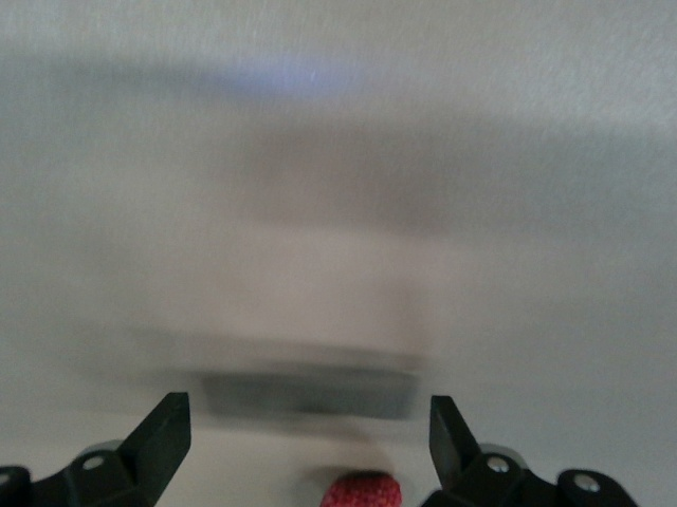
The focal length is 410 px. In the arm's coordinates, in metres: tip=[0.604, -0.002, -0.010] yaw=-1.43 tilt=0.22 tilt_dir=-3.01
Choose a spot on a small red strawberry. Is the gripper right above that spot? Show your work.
Small red strawberry: at (361, 488)
Going straight down, the gripper lands at: (314, 403)
Error right in the image ≈ 0.017 m
Error up in the image ≈ -0.028 m
Image right, in the arm's axes = (cos(yaw), sin(yaw)) = (cos(-1.43), sin(-1.43)) = (0.140, -0.990)
Image up, in the arm's axes = (-sin(yaw), cos(yaw)) = (0.990, 0.140)
Move = error right × image right + error up × image up = 0.017 × (0.140, -0.990) + (-0.028) × (0.990, 0.140) = (-0.025, -0.021) m
New position = tip + move = (0.604, -0.002) + (-0.025, -0.021) = (0.579, -0.023) m
Distance to move = √((-0.025)² + (-0.021)²) = 0.033 m
Lined up (within 0.02 m)? 0.033 ≥ 0.02, so no
